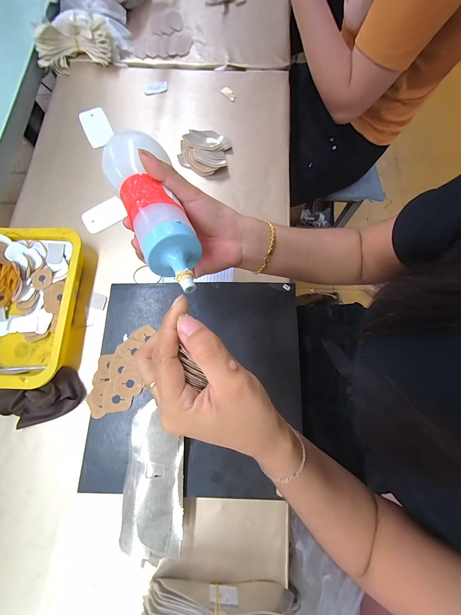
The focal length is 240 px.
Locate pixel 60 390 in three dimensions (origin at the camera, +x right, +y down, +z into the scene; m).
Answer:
(-0.259, 0.127, 0.370)

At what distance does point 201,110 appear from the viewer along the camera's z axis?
51.3 centimetres

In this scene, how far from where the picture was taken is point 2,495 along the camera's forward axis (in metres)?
0.347

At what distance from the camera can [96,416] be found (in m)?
0.344

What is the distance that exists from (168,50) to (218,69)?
0.124 m

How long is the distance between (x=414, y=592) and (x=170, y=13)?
104.9cm

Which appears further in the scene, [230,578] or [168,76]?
[168,76]

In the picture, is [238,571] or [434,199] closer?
[434,199]

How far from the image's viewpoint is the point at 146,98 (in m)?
0.536

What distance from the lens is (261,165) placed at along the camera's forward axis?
49.3cm

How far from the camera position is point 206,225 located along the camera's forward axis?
23.9 cm

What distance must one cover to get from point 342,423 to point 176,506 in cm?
25.7

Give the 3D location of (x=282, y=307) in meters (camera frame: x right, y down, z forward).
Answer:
(0.084, -0.001, 0.398)

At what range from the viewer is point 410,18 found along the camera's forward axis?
34.8 cm

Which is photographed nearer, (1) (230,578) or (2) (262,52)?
(1) (230,578)

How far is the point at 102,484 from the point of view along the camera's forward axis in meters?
0.330

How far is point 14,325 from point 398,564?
564mm

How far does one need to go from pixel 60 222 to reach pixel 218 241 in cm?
38.7

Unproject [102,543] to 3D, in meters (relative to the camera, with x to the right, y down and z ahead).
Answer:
(-0.171, 0.316, 0.326)

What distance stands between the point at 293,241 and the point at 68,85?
0.657m

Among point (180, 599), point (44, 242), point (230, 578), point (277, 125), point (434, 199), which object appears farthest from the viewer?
point (277, 125)

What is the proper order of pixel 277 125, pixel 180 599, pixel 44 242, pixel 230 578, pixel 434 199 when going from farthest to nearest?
pixel 277 125 > pixel 44 242 > pixel 230 578 > pixel 180 599 > pixel 434 199

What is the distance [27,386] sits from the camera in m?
0.343
